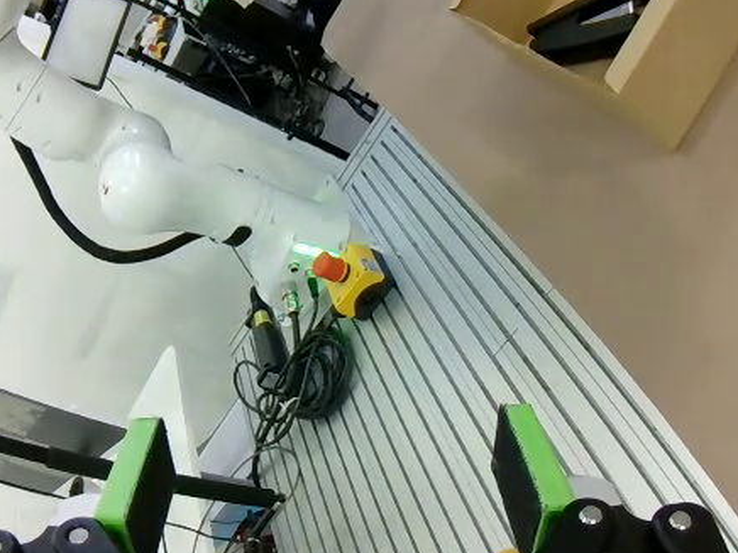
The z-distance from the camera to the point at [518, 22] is 0.56 metres.
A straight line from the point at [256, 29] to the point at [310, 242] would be 2.17 metres long.
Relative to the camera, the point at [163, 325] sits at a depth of 2.20 metres.
